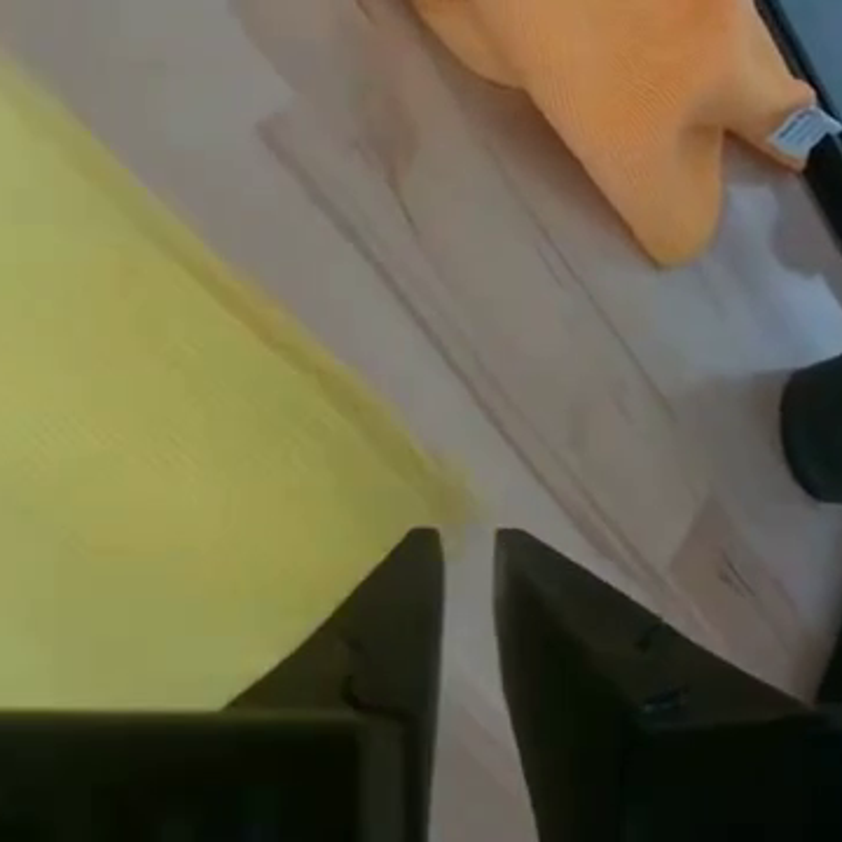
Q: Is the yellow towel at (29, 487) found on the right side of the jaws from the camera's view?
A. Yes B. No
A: B.
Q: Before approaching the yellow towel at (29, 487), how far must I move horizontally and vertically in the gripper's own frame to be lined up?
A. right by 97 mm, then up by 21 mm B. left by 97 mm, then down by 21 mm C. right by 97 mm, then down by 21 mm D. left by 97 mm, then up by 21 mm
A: B.
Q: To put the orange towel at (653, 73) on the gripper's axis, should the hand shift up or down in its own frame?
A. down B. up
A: B.
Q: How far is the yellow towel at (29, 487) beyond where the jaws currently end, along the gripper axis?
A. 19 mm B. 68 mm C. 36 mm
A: B.
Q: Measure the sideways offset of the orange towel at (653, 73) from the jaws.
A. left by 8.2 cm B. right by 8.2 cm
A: B.
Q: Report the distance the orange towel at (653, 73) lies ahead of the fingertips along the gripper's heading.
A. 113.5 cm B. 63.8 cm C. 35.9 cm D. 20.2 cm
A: D.
